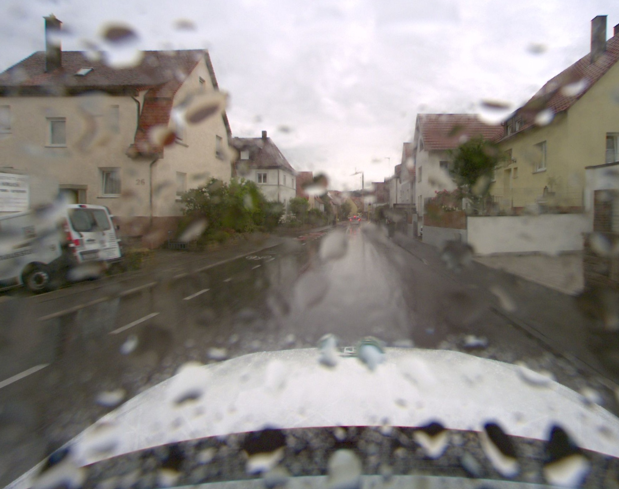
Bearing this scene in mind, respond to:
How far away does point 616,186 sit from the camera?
951 centimetres

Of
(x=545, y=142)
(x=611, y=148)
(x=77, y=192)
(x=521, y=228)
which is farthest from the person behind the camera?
(x=77, y=192)

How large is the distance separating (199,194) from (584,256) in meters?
15.1

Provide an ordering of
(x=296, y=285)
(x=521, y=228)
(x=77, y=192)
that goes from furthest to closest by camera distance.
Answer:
(x=77, y=192) → (x=521, y=228) → (x=296, y=285)

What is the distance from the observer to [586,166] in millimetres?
12305

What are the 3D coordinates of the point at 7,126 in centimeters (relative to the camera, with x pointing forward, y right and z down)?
(1686, -1343, -534)

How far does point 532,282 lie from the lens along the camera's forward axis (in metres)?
6.86

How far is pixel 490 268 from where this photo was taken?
908cm

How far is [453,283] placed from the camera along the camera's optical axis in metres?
7.74

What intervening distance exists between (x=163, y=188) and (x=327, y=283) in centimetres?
1150

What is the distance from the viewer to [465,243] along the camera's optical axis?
11.6 m

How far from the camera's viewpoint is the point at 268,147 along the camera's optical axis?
41658mm

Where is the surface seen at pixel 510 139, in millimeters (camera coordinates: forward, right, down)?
(17432, 11071, -5668)

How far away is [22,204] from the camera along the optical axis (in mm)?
10527

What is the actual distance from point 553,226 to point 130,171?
17148 millimetres

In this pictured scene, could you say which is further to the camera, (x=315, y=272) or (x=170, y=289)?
(x=170, y=289)

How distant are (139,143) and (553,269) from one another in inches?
649

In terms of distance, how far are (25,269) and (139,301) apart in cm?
783

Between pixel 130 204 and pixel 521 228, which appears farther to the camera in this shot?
pixel 130 204

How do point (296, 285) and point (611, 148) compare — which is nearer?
point (296, 285)

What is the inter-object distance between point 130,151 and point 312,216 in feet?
122

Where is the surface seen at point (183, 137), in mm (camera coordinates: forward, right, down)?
(18080, -6285, -5426)

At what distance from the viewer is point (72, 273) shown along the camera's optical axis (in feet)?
28.8
